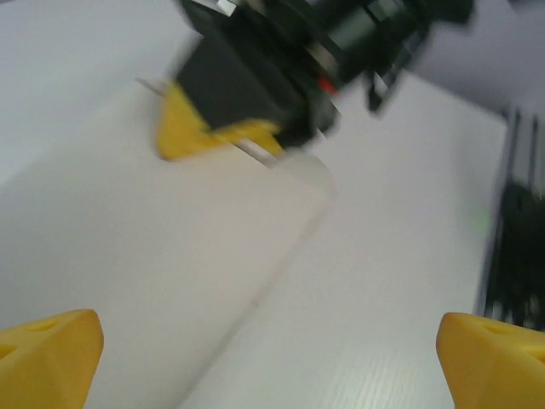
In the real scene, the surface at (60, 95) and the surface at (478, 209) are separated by 20.3 in, point to point.
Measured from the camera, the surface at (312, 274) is 12.2 in away.
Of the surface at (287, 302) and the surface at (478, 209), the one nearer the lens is the surface at (287, 302).
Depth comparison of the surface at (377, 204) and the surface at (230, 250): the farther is the surface at (377, 204).
